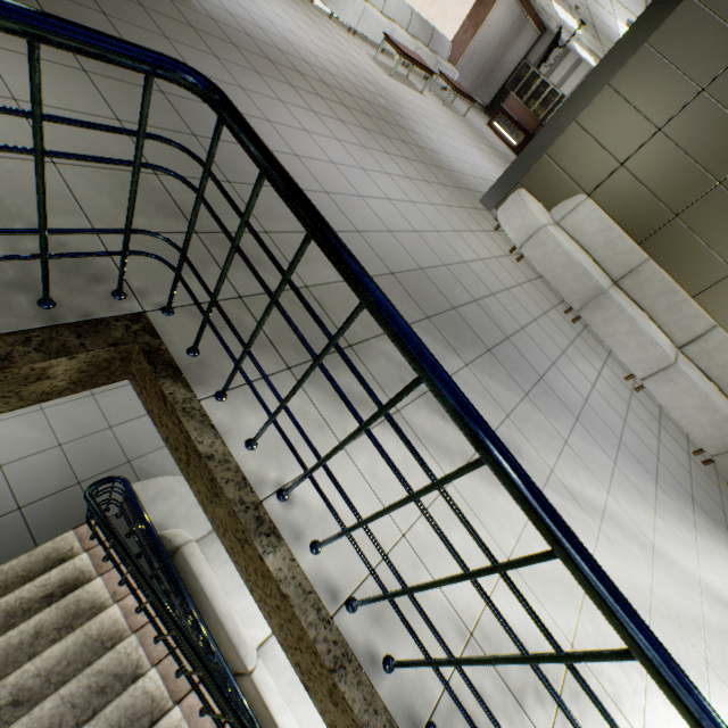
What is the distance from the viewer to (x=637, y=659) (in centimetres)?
75

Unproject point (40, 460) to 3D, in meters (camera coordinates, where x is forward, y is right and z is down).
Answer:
(3.94, -3.50, 1.04)

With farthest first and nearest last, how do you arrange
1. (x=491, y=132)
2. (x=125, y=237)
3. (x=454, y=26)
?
(x=491, y=132), (x=454, y=26), (x=125, y=237)

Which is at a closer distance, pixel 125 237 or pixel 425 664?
pixel 425 664

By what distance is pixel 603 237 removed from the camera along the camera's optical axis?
17.1ft

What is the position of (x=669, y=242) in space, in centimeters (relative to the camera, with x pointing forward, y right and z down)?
(495, 416, -165)

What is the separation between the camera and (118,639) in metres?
3.00

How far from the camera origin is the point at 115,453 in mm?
4352

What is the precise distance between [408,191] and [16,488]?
5434mm

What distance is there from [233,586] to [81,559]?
1.42 metres

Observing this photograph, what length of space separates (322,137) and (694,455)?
20.0 feet

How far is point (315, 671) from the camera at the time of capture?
4.38ft

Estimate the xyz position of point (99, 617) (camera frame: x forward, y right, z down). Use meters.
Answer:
(3.02, -2.19, 2.10)

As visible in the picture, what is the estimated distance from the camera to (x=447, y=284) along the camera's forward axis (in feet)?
11.9

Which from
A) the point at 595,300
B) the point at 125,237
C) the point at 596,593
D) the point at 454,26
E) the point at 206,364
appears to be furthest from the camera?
the point at 454,26

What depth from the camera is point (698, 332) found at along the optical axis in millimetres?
4859

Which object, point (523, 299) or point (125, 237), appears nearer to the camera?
point (125, 237)

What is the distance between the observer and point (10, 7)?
0.79m

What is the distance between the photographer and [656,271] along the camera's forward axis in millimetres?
5012

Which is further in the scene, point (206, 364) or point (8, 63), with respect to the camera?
point (8, 63)

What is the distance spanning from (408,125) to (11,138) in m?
6.42

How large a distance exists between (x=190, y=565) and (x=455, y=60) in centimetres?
1648

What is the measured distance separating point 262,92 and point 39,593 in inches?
205
